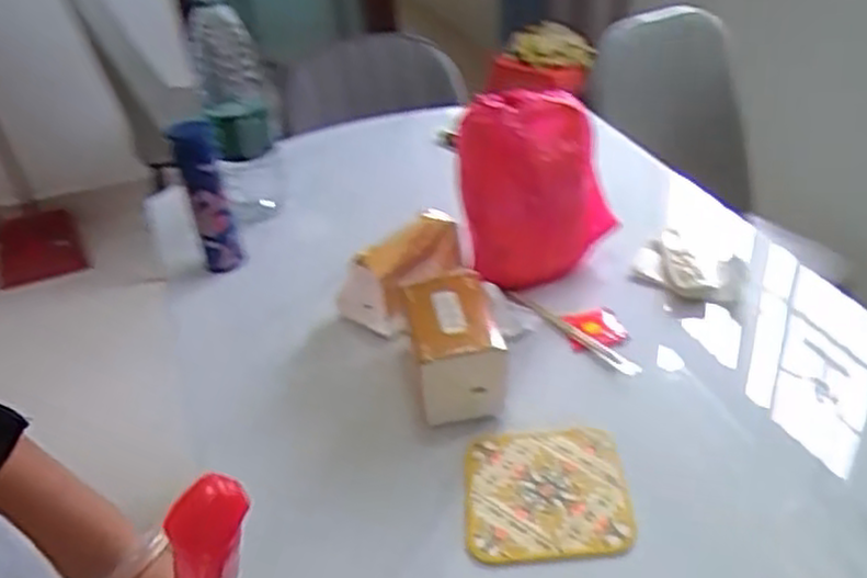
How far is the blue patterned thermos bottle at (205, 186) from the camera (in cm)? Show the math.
Edges: (186, 120), (228, 271)
True size ≈ 19.9 cm
Size in the image = √((228 - 186)² + (271 - 120)²) = 157 px
Focal length ≈ 820 px
Distance from the camera = focal length × true size / size in the image = 820 × 19.9 / 157 = 103.9 cm
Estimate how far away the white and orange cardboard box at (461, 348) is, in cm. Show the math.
Edges: (446, 273), (473, 420)
True size ≈ 16.0 cm
Size in the image = √((473 - 446)² + (420 - 273)²) = 149 px
Distance from the camera = focal length × true size / size in the image = 820 × 16.0 / 149 = 88.1 cm
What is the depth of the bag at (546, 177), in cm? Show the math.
Edges: (526, 89), (526, 289)
True size ≈ 24.1 cm
Size in the image = 289 - 89 = 200 px
Distance from the camera = focal length × true size / size in the image = 820 × 24.1 / 200 = 98.8 cm
